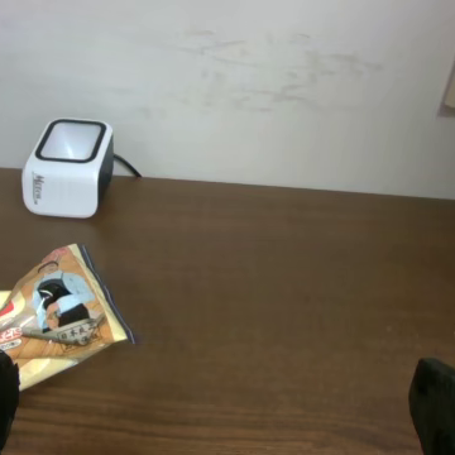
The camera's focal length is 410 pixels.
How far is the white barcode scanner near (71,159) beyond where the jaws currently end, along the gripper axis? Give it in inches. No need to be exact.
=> 16 inches.
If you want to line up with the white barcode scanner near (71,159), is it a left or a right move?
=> Left.
